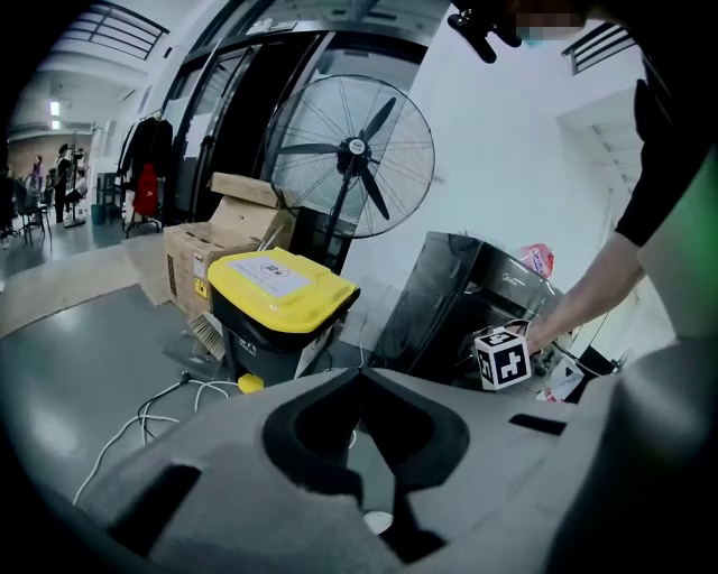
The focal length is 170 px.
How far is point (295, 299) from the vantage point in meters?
0.401

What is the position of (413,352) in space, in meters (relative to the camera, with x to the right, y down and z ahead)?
(0.166, 0.204, 0.480)

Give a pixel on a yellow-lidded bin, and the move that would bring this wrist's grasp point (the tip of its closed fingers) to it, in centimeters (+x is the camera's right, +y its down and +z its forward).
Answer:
(281, 286), offset (-20.5, -5.1, 29.8)

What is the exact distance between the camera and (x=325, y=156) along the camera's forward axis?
68.1 centimetres

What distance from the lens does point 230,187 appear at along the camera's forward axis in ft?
2.617

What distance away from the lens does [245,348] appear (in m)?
0.477

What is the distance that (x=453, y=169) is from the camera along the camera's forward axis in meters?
0.857

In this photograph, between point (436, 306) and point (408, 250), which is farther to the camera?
point (408, 250)

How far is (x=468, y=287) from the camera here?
352 mm

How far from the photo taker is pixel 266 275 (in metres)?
0.425

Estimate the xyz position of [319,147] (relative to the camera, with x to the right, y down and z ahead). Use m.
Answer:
(-0.171, -0.604, 0.607)

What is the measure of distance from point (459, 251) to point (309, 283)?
433 mm

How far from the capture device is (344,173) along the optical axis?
716 mm

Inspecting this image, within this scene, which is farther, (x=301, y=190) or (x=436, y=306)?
(x=301, y=190)

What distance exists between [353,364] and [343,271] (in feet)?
1.980

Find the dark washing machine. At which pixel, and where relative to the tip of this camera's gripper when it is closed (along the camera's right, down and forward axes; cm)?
[445,286], offset (23.2, -5.1, 32.4)

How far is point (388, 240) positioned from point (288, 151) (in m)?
0.735

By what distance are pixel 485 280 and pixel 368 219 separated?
1.975ft

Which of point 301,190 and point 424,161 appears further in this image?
point 301,190
